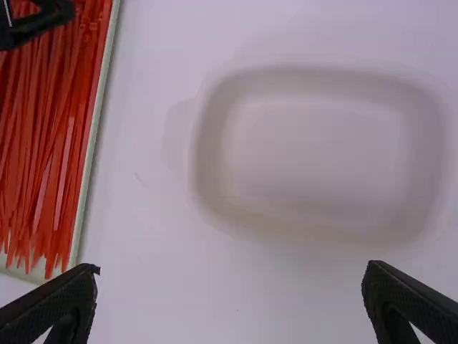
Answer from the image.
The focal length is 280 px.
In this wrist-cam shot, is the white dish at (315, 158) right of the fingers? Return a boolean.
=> True
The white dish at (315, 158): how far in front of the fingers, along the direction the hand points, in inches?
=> Approximately 6.2 inches.
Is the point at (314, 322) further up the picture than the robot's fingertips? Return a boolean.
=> False.
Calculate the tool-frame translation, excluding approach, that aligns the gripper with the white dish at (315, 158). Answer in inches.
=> 2.9 inches to the right, 0.8 inches down.
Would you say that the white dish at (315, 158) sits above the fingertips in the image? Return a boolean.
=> True.
